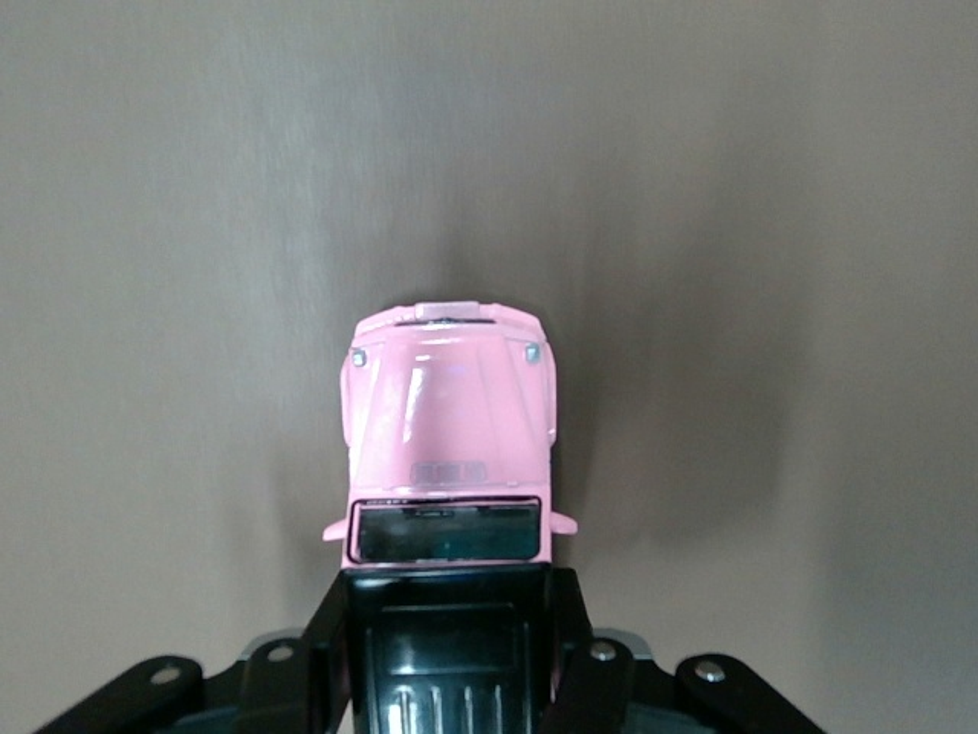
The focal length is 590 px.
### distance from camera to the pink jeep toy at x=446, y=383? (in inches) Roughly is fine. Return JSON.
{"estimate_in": 5}

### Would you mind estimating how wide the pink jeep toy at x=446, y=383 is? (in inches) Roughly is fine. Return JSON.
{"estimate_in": 2}

